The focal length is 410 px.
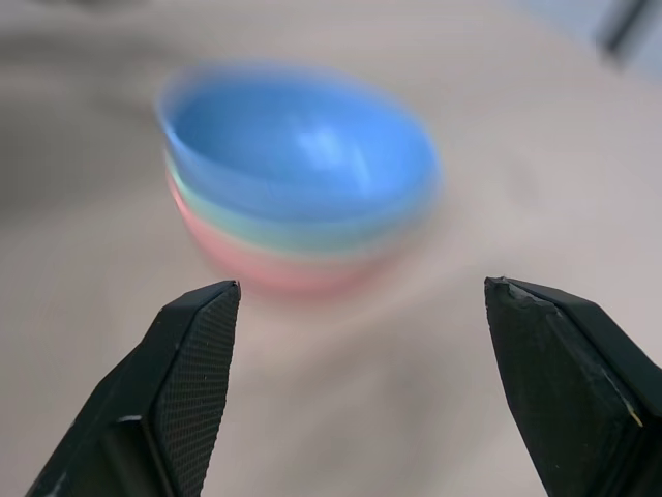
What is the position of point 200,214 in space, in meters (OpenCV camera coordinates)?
(-0.065, -0.017, 0.211)

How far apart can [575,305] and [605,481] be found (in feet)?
0.092

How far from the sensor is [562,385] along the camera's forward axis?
0.224ft

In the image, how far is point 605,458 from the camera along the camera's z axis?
60 mm

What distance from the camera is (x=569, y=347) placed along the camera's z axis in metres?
0.068

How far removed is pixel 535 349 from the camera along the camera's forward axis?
77 millimetres

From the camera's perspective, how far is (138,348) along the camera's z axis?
68mm

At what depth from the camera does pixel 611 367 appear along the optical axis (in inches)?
2.42

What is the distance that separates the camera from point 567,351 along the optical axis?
0.222 ft

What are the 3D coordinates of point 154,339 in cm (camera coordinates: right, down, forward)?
(-2.9, 1.5, 6.9)

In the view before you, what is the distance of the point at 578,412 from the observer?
0.211 ft

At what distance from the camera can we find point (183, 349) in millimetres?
67

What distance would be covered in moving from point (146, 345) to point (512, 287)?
0.076 meters

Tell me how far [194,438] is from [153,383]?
16 millimetres

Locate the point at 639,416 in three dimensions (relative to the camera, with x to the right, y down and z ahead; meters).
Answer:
(0.043, 0.023, 0.055)

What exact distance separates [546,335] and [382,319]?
6.39 inches
